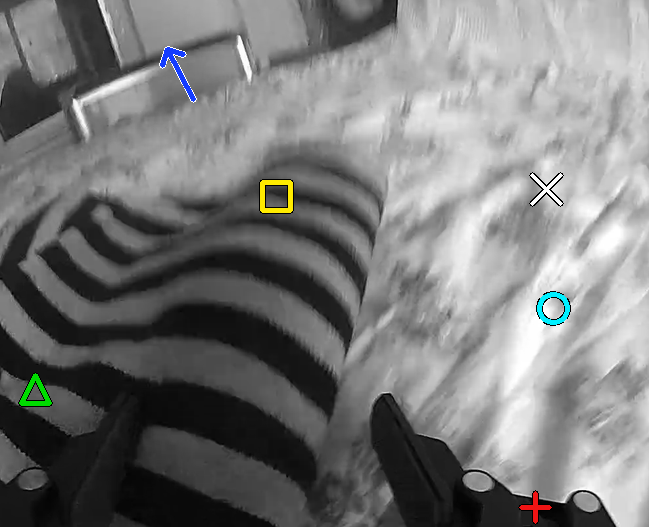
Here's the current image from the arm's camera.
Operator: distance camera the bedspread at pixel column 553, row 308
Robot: approx. 17.4 cm
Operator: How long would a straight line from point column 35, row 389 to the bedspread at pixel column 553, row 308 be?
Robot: approx. 23.7 cm
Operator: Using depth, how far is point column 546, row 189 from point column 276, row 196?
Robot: approx. 20.8 cm
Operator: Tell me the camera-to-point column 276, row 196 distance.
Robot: approx. 19.3 cm
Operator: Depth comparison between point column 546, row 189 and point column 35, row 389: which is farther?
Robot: point column 546, row 189
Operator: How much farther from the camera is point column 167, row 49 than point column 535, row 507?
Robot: approx. 110.7 cm
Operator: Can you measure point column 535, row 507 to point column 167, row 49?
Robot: approx. 147.6 cm
